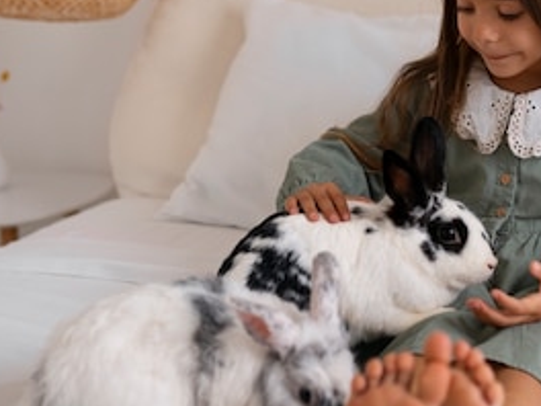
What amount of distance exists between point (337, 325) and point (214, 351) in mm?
123

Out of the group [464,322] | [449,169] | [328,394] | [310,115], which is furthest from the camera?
[310,115]

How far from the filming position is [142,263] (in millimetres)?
1549

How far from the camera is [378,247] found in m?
1.21

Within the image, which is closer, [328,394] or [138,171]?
[328,394]

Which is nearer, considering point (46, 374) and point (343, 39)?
point (46, 374)

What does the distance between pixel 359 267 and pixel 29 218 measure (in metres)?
1.01

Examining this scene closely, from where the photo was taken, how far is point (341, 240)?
47.8 inches

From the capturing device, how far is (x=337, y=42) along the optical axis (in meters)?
1.70

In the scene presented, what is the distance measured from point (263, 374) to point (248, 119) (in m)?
0.73

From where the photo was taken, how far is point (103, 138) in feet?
7.90

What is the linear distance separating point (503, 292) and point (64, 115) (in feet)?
4.67

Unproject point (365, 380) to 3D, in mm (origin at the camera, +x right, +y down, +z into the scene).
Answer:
(79, 146, 941)

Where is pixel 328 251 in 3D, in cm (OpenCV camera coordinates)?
(6, 5, 119)

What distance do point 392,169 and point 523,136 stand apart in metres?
0.21

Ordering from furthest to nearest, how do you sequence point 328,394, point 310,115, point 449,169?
point 310,115, point 449,169, point 328,394

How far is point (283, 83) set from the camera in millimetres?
1694

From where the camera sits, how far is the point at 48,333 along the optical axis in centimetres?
134

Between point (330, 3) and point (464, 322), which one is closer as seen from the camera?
point (464, 322)

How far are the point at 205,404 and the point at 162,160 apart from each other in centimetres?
91

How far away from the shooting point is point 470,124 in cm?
137

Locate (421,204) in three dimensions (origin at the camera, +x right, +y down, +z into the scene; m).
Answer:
(0.16, 0.00, 1.21)

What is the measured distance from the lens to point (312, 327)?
41.4 inches
